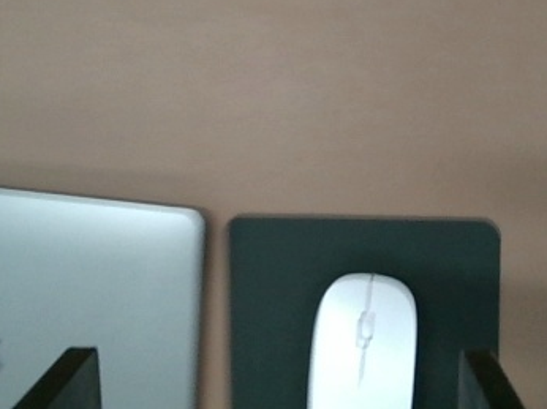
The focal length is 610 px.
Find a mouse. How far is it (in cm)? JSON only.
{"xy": [361, 392], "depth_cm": 34.9}
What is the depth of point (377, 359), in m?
0.35
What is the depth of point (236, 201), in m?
0.38
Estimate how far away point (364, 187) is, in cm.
36.2
